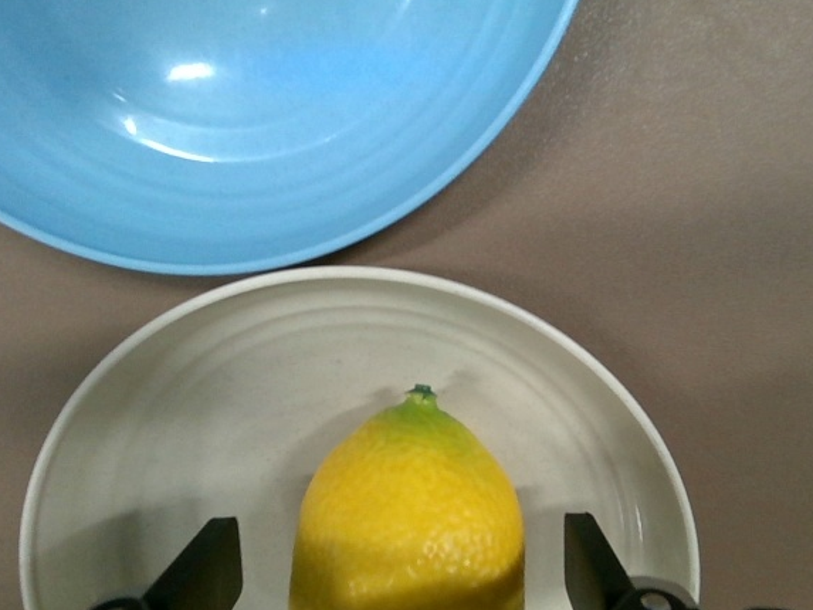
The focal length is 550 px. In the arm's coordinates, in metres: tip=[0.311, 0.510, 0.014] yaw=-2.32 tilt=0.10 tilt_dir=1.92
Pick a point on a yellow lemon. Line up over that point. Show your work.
Yellow lemon: at (409, 541)
Going straight down, the gripper lands at: (404, 522)
Offset right in the picture ≈ 0.006 m
Offset up in the picture ≈ 0.022 m, after correcting for the viewing angle (in raw pixels, the point is below the landing spot)
Picture right, in the arm's axes = (cos(yaw), sin(yaw)) = (cos(-2.32), sin(-2.32)) = (-0.681, -0.732)
Picture up, in the arm's axes = (-sin(yaw), cos(yaw)) = (0.732, -0.681)
Move = offset right × picture right + offset up × picture up = 0.006 × (-0.681, -0.732) + 0.022 × (0.732, -0.681) = (0.012, -0.019) m
Goal = tip + move = (0.311, 0.510) + (0.012, -0.019) = (0.323, 0.491) m
Distance to move = √(0.012² + (-0.019)²) = 0.022 m
Lined up already (within 0.02 m)? 0.022 ≥ 0.02, so no
